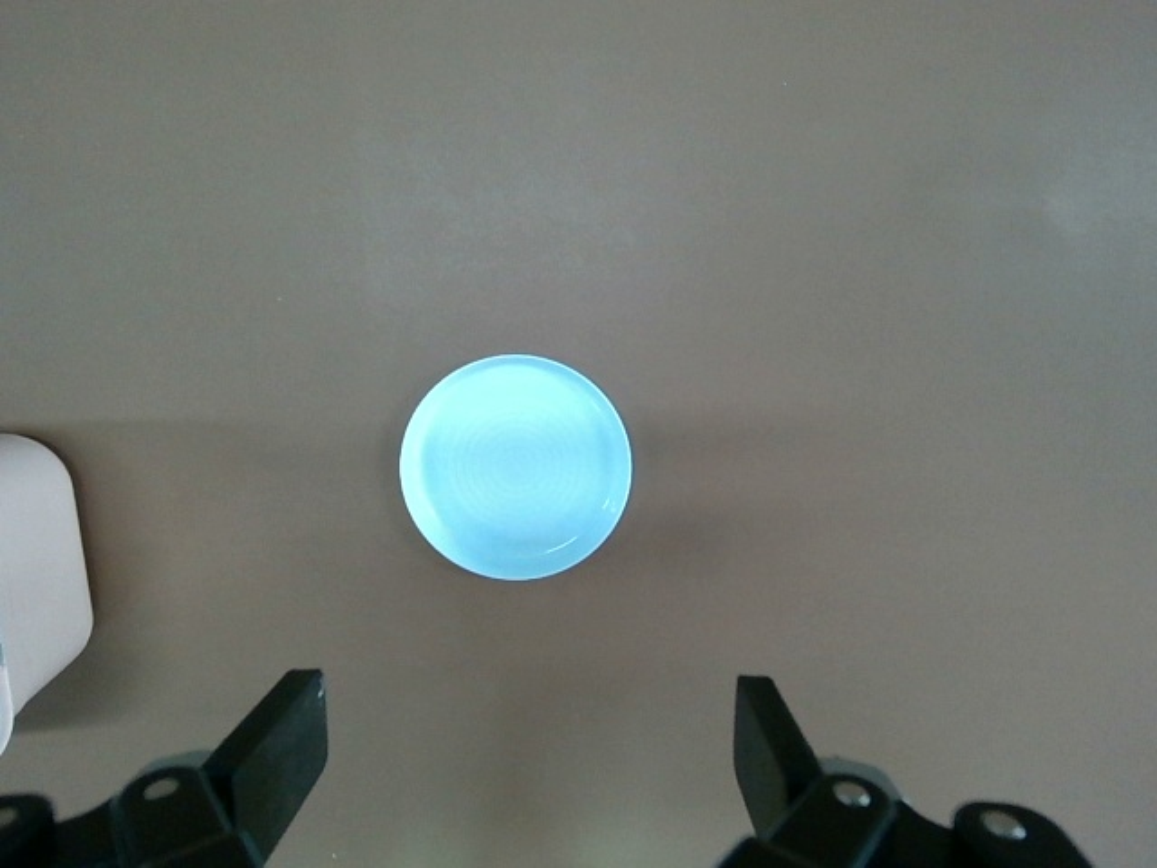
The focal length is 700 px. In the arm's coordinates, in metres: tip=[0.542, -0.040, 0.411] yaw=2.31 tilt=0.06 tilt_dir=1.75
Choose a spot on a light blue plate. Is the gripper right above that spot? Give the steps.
Light blue plate: pixel (516, 447)
Going straight down, the gripper lands at: (539, 436)
Error right in the image ~ -0.019 m
Error up in the image ~ -0.008 m
Image right, in the arm's axes = (cos(yaw), sin(yaw)) = (cos(2.31), sin(2.31)) = (-0.674, 0.739)
Image up, in the arm's axes = (-sin(yaw), cos(yaw)) = (-0.739, -0.674)
Move = error right * image right + error up * image up = -0.019 * (-0.674, 0.739) + (-0.008) * (-0.739, -0.674) = (0.019, -0.009) m
Goal = tip + move = (0.542, -0.040) + (0.019, -0.009) = (0.561, -0.049) m
Length of the move = sqrt(0.019**2 + (-0.009)**2) = 0.021 m
Lined up (within 0.02 m)? 0.021 >= 0.02, so no
